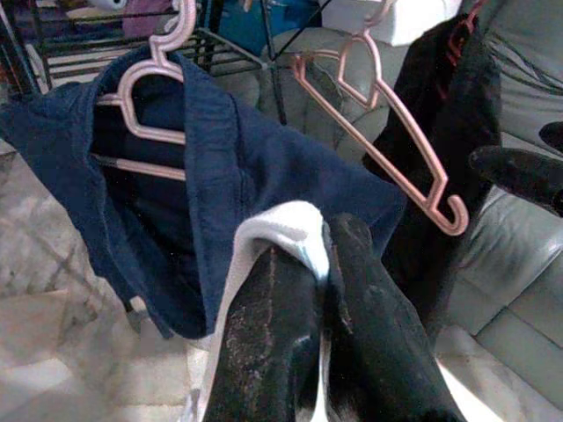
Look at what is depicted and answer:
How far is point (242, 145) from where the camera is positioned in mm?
271

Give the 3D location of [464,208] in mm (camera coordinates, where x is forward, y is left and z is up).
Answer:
(418, -210, 4)

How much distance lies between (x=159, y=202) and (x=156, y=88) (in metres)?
0.10

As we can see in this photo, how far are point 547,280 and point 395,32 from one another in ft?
2.29

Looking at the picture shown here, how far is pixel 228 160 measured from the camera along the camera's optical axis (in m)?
0.27

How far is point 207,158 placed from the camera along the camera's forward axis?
263mm

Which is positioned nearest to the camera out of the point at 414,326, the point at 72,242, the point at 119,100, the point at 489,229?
the point at 414,326

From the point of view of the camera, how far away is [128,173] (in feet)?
1.00

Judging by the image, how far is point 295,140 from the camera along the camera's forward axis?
273mm

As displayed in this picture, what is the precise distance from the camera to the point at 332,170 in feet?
0.94

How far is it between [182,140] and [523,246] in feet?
2.14

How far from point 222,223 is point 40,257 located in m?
0.99

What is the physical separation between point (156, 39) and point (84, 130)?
0.285 feet

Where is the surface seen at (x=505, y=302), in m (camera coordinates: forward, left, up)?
(0.743, -0.459, -0.190)

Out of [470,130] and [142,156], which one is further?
[470,130]

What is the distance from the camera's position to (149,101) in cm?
27.6

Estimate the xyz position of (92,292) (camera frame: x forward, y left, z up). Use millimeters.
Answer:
(954, 518, -215)

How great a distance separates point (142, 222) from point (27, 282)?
851mm

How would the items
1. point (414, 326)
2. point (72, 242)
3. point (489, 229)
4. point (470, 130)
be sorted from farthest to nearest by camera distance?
point (72, 242)
point (489, 229)
point (470, 130)
point (414, 326)

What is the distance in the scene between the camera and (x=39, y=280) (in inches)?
37.71

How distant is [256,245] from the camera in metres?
0.08

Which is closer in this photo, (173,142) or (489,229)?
(173,142)

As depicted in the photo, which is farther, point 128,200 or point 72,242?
point 72,242
